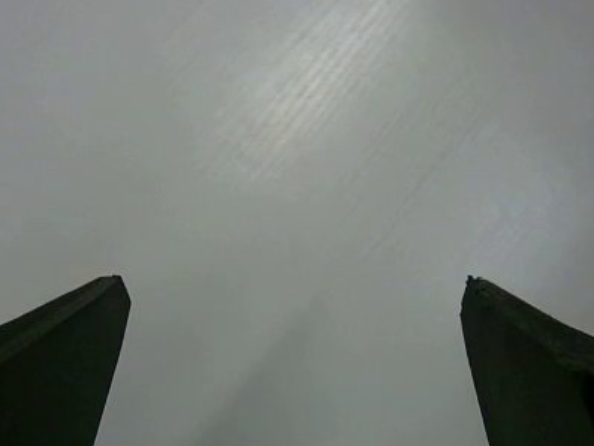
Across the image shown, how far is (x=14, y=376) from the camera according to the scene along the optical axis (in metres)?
0.097

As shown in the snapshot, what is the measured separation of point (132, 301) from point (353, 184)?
0.145m

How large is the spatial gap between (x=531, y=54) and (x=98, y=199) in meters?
0.277

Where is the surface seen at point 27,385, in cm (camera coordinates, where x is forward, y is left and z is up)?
(10.1, 4.6, -2.8)

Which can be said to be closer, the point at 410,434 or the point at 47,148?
the point at 47,148

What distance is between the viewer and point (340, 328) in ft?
1.149

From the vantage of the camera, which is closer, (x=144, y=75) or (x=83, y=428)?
(x=83, y=428)

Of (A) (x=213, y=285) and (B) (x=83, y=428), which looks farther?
(A) (x=213, y=285)

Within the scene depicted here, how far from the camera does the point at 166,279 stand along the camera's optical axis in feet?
1.107

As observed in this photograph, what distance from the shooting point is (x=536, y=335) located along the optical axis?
0.325ft

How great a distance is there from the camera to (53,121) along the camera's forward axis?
329mm

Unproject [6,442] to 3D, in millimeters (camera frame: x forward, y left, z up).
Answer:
(95, 47, -35)

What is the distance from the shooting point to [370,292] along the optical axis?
35.2 centimetres

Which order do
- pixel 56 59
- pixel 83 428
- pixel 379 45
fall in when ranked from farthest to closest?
pixel 379 45 → pixel 56 59 → pixel 83 428

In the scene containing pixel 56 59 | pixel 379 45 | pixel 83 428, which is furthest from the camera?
pixel 379 45

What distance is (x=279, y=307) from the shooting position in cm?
34.6

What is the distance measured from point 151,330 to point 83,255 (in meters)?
0.057

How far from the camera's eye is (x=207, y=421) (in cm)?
34.2

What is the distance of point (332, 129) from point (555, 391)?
271 millimetres

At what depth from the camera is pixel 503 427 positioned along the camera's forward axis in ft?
0.383

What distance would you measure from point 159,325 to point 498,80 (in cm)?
25.3

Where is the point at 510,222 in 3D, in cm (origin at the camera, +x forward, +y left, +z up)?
(36.2, -13.4, 0.0)

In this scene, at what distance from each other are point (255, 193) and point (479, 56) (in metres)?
0.163
